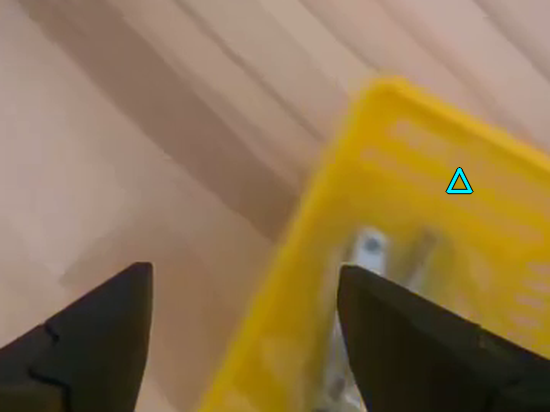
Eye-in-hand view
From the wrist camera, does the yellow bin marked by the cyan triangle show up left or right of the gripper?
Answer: Pretty sure it's right.
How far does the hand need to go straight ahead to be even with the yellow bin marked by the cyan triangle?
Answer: Approx. 7.3 cm.
